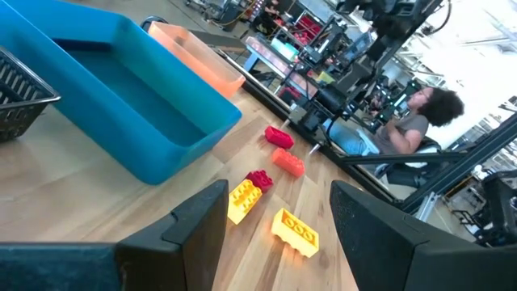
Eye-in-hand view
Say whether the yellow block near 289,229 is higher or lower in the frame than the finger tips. Lower.
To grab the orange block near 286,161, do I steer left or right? Right.
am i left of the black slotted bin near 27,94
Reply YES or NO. NO.
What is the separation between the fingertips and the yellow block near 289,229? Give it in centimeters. 24.2 centimeters.
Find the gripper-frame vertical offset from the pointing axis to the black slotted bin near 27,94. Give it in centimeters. Up 2.3 centimeters.
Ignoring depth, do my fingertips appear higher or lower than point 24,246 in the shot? Higher.
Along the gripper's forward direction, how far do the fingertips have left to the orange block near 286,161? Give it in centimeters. 36.6 centimeters.
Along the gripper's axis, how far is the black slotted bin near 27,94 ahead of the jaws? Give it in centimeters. 12.5 centimeters.
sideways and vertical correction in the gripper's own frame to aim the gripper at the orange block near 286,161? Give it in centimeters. Right 3.8 centimeters; down 13.9 centimeters.
